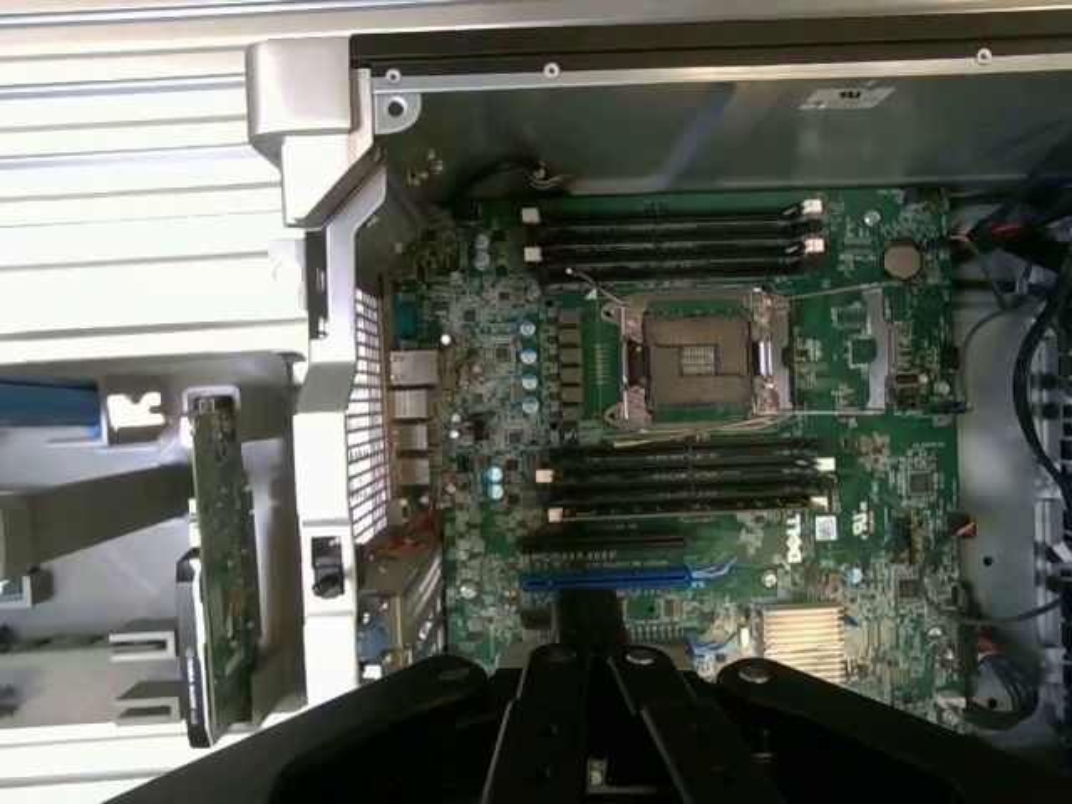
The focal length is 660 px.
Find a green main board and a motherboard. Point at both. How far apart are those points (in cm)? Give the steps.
Green main board: at (895, 456), depth ~ 35.6 cm
Motherboard: at (679, 402), depth ~ 35.4 cm
Difference across the image ~ 12.3 cm
Depth difference = 35.6 - 35.4 = 0.2 cm
Total distance = sqrt(difference across the image**2 + depth difference**2) = sqrt(12.3**2 + 0.2**2) = 12.3 cm
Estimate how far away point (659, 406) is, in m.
0.353
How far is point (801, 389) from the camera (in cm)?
35.5
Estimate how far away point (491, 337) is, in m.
0.356
